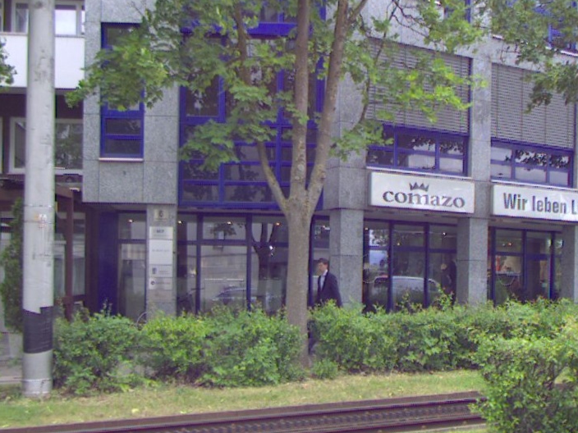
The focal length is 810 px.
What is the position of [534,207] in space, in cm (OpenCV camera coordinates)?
(622, -21, 2053)

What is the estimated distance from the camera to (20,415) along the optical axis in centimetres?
852

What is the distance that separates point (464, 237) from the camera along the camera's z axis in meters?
19.6

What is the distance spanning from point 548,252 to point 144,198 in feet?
44.2

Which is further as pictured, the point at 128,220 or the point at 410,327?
the point at 128,220

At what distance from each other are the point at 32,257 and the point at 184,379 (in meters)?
2.50

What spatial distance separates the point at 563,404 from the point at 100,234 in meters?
14.1

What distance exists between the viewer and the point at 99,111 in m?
17.4

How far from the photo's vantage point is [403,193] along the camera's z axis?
60.2 feet

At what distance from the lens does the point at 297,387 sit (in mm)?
10486

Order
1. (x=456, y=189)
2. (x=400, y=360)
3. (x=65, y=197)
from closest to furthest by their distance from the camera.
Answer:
(x=400, y=360) → (x=65, y=197) → (x=456, y=189)

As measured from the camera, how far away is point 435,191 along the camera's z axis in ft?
61.7

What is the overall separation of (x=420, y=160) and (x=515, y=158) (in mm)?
3021

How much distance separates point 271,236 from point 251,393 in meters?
10.1

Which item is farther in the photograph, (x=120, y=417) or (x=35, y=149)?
(x=35, y=149)

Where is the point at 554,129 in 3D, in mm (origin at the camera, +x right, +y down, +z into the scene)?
(6957, -2164, 21408)

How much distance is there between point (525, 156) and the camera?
20.7 m

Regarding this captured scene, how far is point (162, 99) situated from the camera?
1743 cm

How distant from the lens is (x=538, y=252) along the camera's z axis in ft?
80.7

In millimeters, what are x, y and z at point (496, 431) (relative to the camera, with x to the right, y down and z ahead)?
(1967, 1965, 7534)

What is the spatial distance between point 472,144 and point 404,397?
420 inches

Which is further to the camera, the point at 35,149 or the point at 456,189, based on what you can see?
the point at 456,189

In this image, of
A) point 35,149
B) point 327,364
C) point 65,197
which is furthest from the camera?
point 65,197
